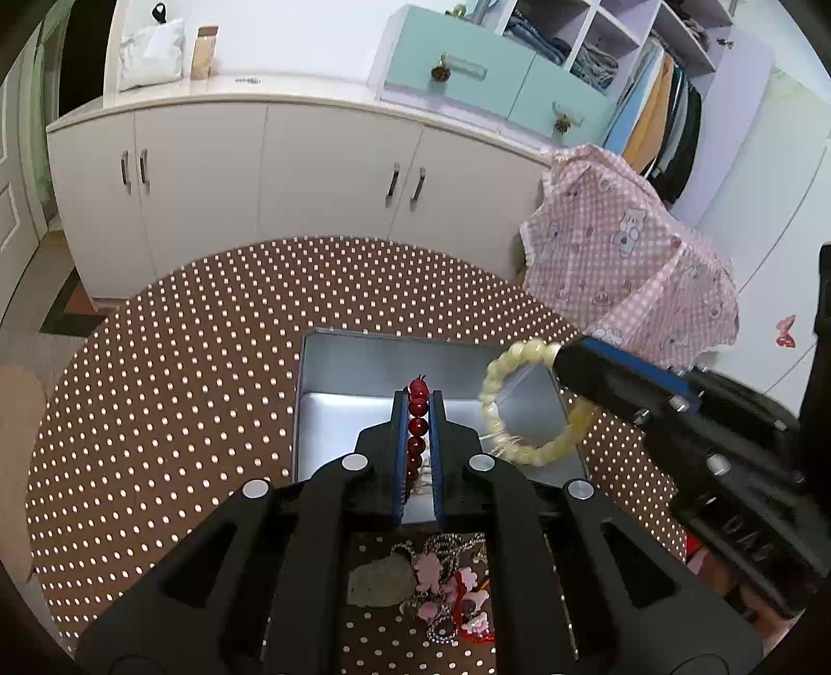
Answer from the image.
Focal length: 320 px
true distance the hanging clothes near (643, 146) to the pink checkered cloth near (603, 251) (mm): 486
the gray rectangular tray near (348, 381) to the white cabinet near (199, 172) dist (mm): 753
